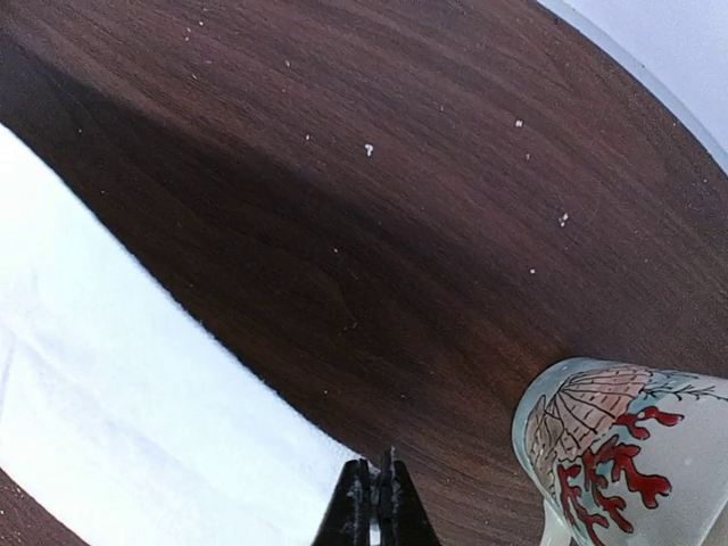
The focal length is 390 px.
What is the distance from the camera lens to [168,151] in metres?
0.186

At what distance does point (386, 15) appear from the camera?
0.636 ft

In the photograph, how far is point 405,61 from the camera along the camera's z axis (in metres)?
0.193

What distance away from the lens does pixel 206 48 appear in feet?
0.619

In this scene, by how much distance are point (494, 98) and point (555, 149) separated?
45 millimetres

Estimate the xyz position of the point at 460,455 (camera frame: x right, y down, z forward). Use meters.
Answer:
(0.049, 0.099, 0.187)

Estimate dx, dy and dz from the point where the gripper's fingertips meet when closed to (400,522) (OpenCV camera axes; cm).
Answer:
(0.4, -0.6, -2.9)

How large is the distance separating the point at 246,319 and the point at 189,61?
0.505 feet

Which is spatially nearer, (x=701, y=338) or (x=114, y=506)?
(x=114, y=506)

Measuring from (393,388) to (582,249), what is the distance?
0.424ft

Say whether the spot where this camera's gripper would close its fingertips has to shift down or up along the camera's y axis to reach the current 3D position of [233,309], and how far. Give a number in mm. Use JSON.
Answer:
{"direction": "up", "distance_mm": 35}

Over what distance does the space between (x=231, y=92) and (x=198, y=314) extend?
0.398 feet

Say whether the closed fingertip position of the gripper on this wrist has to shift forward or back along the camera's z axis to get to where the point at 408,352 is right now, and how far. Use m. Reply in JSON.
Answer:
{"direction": "forward", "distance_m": 0.096}

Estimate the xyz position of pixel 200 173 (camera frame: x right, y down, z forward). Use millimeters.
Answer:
(-89, -51, 186)

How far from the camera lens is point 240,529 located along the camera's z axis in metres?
0.176

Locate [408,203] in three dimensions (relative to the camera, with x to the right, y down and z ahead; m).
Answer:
(0.020, -0.034, 0.190)

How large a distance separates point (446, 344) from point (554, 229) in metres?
0.086

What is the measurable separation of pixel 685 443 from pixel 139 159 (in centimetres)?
27.0

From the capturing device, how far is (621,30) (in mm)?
199

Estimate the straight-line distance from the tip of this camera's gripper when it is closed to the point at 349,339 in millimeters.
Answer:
98

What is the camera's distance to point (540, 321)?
0.628ft

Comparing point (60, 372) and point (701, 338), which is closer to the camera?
point (60, 372)

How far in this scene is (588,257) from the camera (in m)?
0.194

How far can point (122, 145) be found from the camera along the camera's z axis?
0.185 m
